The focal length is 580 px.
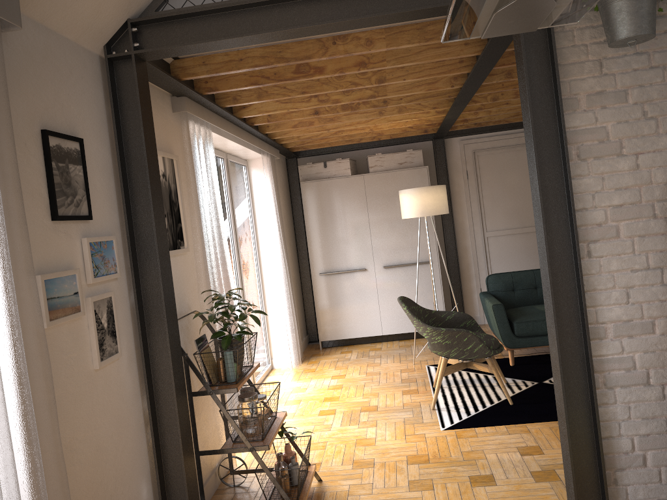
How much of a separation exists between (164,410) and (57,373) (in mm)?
738

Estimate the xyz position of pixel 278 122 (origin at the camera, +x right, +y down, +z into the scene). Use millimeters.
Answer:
(-462, -868, 4839)

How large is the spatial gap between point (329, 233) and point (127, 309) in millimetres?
4285

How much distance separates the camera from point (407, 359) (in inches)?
232

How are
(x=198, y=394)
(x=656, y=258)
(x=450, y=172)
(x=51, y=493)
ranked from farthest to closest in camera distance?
(x=450, y=172) > (x=198, y=394) > (x=656, y=258) > (x=51, y=493)

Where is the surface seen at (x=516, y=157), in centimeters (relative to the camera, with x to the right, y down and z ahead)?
(226, -83, 712)

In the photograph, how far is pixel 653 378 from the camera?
8.16 ft

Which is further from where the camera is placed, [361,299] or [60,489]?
[361,299]

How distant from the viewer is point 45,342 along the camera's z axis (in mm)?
1883

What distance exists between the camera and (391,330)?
6.75 meters

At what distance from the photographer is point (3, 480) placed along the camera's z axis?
1626 millimetres

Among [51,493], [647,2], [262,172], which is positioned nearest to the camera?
[51,493]

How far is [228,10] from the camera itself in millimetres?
2579

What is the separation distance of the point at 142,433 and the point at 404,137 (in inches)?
194

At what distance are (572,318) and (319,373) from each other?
3.66 m

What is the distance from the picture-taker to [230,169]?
5.52 meters

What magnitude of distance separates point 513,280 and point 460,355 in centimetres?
174

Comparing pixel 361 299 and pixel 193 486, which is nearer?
pixel 193 486

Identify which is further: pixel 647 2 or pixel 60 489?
pixel 647 2

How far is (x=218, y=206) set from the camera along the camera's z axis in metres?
4.01

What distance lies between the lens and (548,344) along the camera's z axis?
16.9ft

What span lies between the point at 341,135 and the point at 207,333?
3.08 m

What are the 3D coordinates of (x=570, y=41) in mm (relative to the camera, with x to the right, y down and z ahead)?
(1024, -794, 2495)
